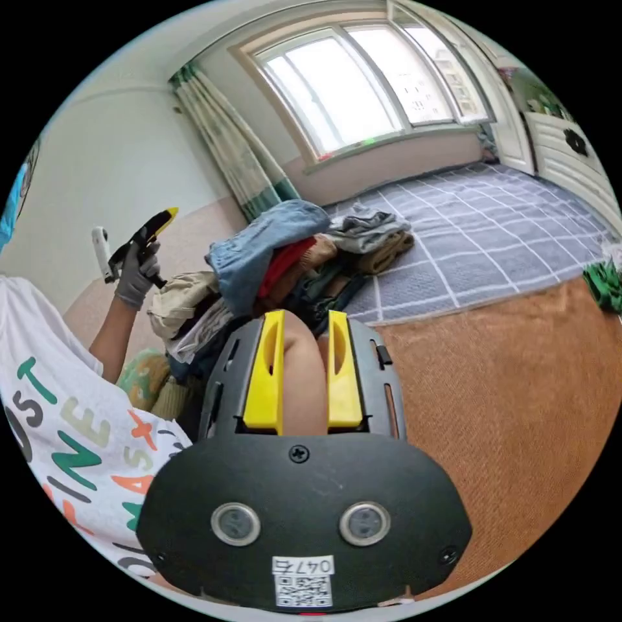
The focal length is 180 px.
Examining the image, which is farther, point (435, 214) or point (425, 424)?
point (435, 214)

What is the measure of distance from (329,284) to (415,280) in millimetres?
272

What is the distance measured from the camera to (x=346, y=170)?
4.501 feet

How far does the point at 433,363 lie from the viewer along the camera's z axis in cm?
32.0

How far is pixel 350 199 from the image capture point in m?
1.525

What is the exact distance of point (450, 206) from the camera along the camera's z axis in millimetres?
711

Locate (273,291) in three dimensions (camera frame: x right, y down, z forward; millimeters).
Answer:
(-103, -64, 453)

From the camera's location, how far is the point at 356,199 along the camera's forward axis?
145.5 cm

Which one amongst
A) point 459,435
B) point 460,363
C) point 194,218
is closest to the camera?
point 459,435

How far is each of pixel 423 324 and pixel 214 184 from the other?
198.5 centimetres

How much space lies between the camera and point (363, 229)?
1.841ft

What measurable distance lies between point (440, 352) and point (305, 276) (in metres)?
0.398

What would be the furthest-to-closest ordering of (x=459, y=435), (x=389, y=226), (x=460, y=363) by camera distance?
(x=389, y=226), (x=460, y=363), (x=459, y=435)

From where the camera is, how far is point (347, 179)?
1.434 metres

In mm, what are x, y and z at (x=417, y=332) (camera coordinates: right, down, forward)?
(240, 36, 385)

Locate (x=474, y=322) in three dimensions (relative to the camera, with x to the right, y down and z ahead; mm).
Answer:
(365, 13, 321)

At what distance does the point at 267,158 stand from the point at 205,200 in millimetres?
666

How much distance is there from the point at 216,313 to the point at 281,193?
4.931 ft

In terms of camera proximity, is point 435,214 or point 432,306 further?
point 435,214

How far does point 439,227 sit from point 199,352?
1.016m

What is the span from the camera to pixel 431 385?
29.5cm

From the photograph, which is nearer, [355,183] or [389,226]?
[389,226]

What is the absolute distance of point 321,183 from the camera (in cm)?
150.5
